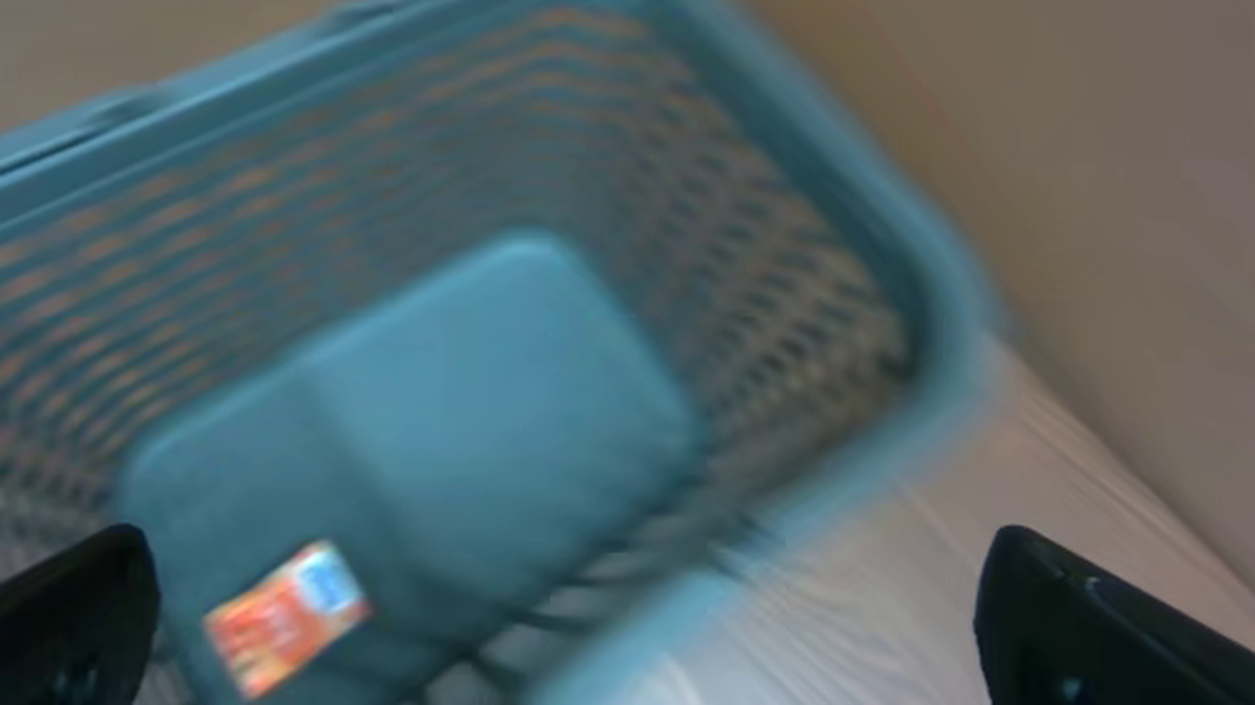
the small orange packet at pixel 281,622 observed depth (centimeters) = 47.8
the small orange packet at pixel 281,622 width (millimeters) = 55
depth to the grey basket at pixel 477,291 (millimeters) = 593
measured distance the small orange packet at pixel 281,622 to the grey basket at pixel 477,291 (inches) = 10.0
